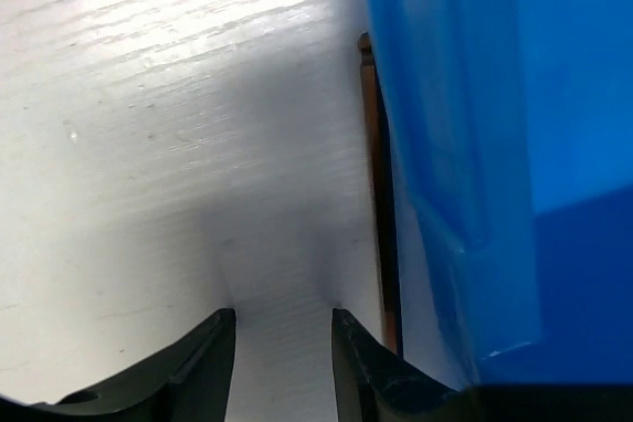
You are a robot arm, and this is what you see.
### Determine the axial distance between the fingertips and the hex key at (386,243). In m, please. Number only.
0.015

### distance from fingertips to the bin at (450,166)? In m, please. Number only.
0.084

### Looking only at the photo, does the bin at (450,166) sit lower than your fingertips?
no

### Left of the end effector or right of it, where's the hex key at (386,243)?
right

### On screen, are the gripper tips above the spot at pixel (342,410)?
yes

